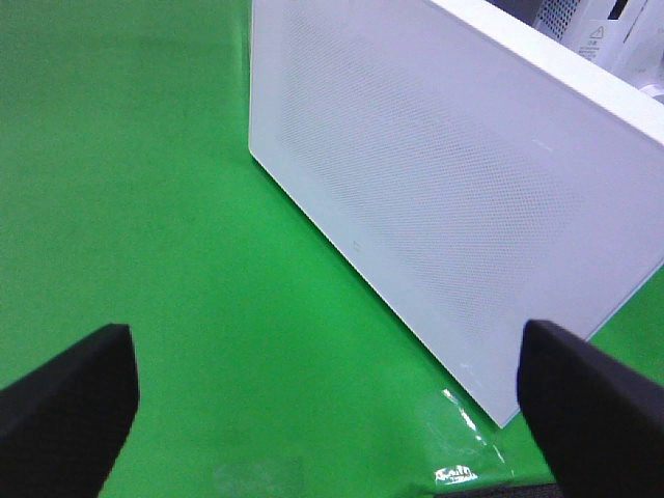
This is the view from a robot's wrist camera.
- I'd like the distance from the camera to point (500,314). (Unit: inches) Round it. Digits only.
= 12
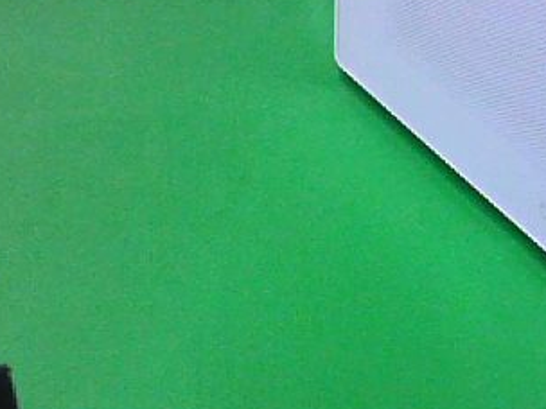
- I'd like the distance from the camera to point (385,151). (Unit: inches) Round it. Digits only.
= 19
